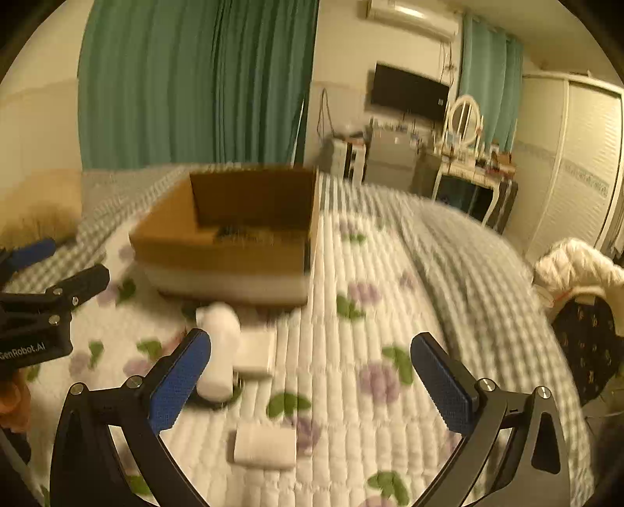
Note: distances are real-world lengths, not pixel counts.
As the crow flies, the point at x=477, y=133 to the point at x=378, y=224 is 232 cm.
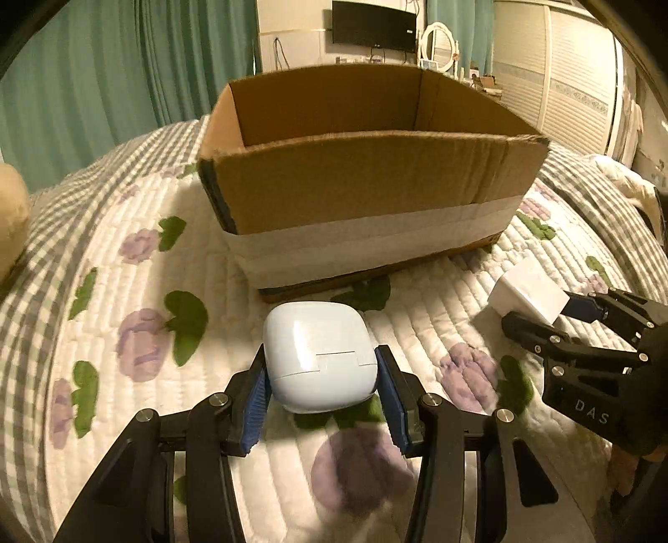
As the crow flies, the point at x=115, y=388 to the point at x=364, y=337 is 14 cm.
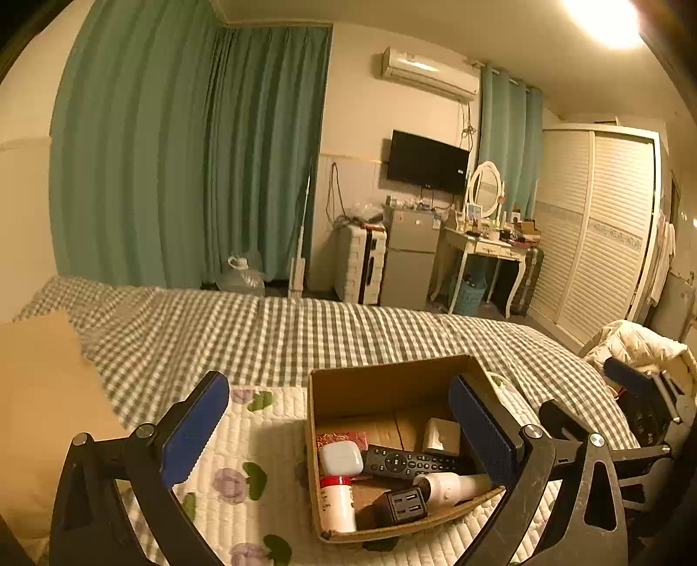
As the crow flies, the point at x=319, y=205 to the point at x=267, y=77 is 125 cm.
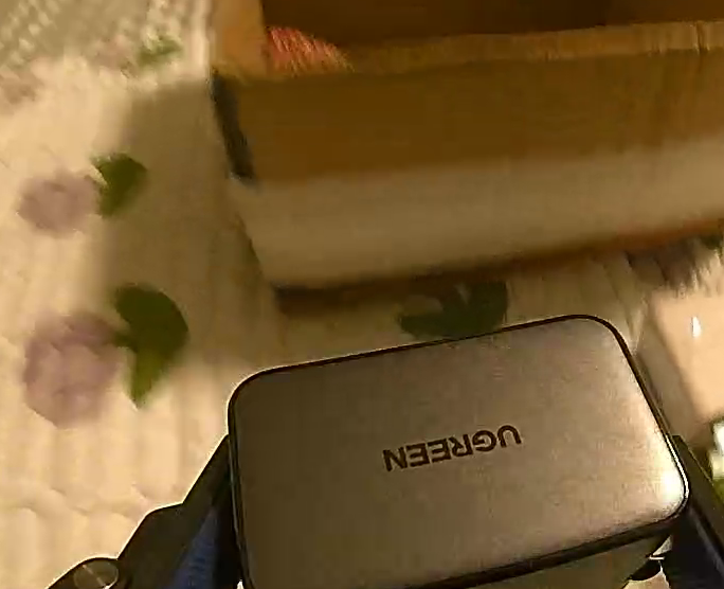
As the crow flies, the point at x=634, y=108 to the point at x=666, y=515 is 15 cm.
